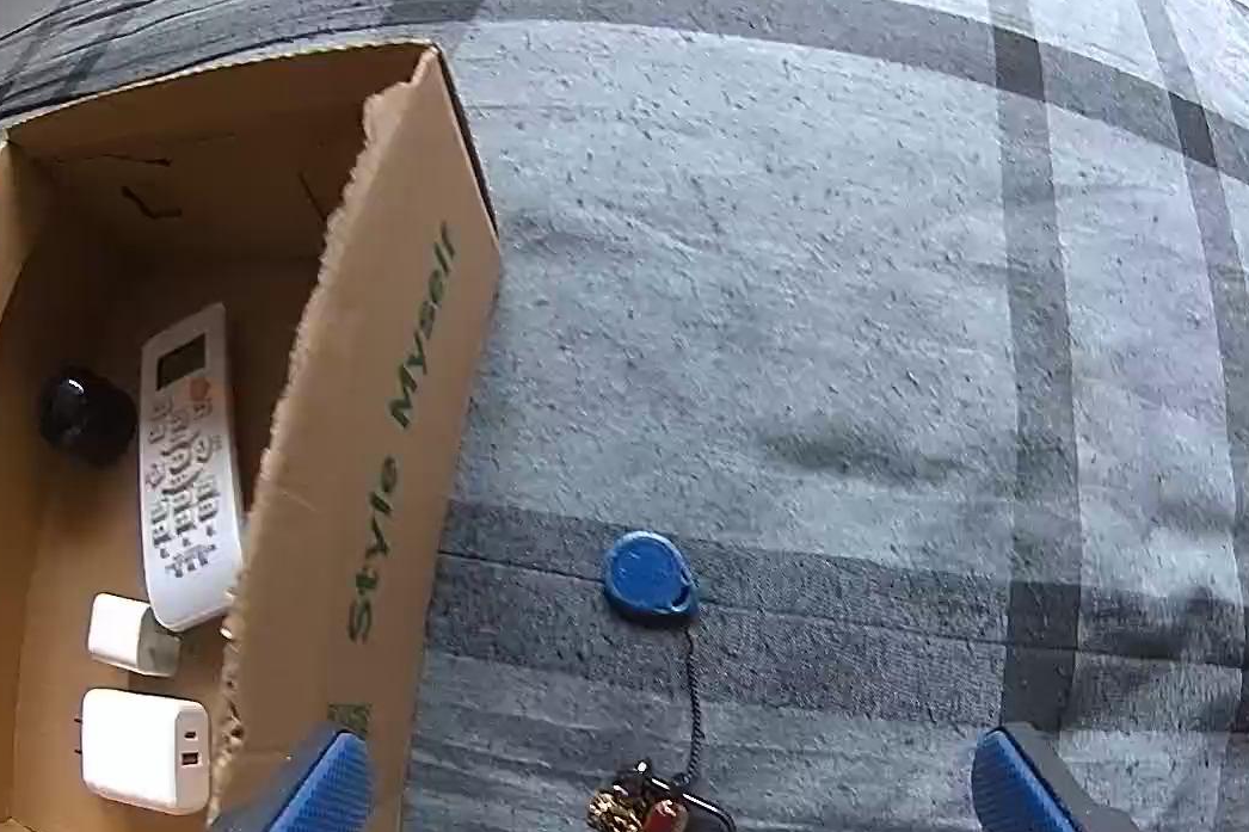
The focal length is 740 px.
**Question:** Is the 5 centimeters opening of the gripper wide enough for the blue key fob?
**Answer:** Yes

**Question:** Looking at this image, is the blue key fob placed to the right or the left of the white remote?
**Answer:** right

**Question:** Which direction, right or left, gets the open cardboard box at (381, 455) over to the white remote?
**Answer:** left

